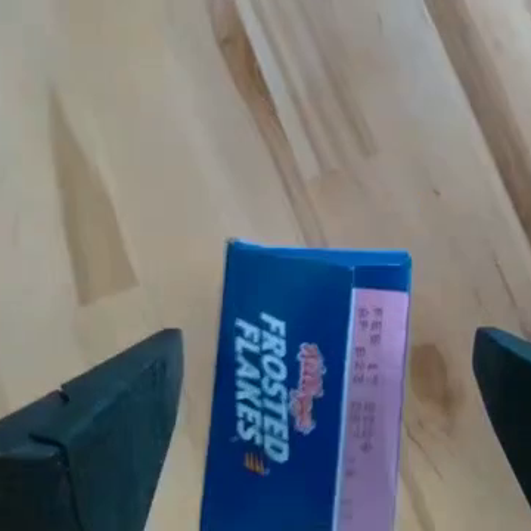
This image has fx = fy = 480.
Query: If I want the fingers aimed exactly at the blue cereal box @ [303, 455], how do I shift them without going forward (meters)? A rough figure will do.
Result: Left: 0.01 metres; down: 0.02 metres
